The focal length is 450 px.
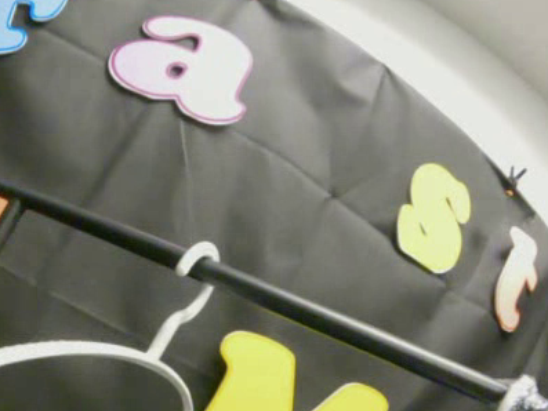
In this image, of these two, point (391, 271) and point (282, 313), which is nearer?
point (282, 313)

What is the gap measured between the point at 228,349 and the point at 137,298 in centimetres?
14.0

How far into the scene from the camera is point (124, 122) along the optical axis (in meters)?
0.59

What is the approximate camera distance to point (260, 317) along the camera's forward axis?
58.2 cm

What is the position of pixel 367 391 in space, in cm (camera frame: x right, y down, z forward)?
(16.4, 30.8, 62.4)

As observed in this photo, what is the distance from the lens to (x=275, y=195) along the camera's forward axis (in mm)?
664

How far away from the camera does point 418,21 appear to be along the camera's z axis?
1.43 meters

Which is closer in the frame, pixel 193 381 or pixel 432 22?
pixel 193 381

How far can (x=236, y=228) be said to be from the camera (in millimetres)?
615

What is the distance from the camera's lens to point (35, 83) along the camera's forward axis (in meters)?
0.54

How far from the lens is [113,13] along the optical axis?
2.094 feet

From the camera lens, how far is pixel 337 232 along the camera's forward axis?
0.70 m

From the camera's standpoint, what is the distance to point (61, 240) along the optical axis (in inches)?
19.05

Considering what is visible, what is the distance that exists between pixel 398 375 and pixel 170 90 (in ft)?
2.02

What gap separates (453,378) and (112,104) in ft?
1.86

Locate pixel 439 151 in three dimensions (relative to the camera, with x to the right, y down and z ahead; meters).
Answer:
(0.353, -0.139, 0.881)

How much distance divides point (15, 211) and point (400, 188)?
26.10 inches

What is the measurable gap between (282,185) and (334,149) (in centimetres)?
14.0

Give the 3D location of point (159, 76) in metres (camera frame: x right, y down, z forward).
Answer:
(-0.158, -0.228, 0.638)

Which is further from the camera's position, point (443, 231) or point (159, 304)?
point (443, 231)

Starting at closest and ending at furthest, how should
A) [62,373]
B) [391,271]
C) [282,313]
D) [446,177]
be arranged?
[282,313] → [62,373] → [391,271] → [446,177]

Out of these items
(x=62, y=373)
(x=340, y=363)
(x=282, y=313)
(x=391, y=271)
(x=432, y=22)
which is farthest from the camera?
(x=432, y=22)

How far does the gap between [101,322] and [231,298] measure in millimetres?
175
